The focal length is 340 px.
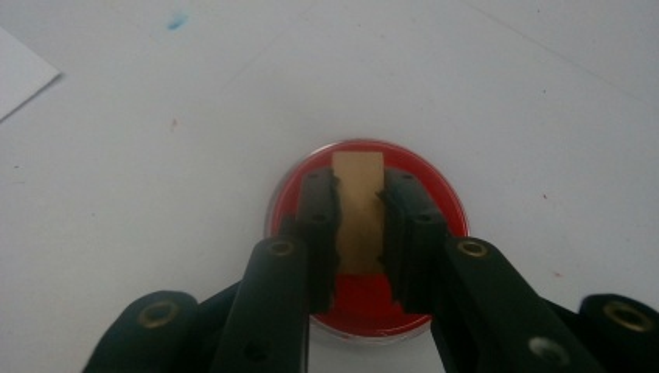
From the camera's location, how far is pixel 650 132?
177 millimetres

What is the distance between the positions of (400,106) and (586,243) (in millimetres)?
106

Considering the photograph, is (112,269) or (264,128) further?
(264,128)

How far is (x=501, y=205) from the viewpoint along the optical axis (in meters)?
0.15

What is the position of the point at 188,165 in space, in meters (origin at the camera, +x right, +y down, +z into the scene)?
(-0.061, -0.009, 0.148)

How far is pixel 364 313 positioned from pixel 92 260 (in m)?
0.11

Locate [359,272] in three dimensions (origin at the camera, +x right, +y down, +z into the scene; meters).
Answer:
(0.009, 0.024, 0.095)

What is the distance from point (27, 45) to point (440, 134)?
0.669 feet

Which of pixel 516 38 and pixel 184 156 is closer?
pixel 184 156

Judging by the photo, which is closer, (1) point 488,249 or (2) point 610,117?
(1) point 488,249

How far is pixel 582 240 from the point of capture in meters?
0.15

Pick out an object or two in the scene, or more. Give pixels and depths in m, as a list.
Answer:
- small tan wooden stamp (358, 210): 0.097 m

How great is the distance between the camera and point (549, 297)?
0.465ft

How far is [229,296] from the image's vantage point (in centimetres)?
7.0

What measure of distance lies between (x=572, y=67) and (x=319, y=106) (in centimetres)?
14.6

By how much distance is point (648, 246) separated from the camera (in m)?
0.15

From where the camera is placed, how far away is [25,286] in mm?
125

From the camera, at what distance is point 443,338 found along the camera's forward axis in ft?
0.23
